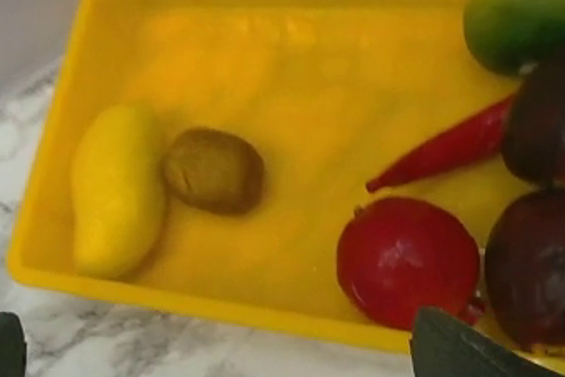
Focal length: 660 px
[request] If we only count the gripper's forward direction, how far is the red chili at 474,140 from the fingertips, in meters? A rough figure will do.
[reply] 0.21 m more.
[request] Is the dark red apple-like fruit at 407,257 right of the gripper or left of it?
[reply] Right, I think.
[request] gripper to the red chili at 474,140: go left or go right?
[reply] That's right.
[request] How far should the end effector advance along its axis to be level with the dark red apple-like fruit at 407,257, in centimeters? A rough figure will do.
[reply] About 12 cm.
